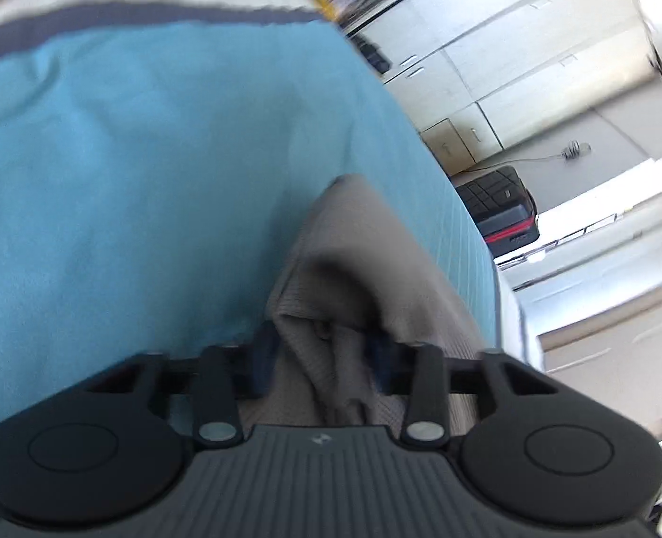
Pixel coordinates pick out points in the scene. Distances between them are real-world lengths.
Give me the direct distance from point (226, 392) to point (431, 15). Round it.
Approx. 173 centimeters

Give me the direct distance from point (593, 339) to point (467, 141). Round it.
Approx. 135 centimeters

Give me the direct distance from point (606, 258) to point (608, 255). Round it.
Approx. 3 centimeters

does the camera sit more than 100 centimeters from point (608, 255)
Yep

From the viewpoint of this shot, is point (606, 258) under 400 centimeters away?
Yep

